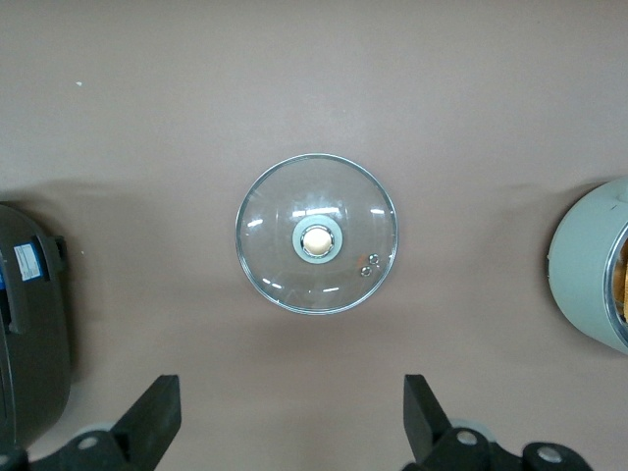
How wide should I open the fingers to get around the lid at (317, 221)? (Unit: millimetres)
Close to 237 mm.
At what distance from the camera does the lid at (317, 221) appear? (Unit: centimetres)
53.6 cm.
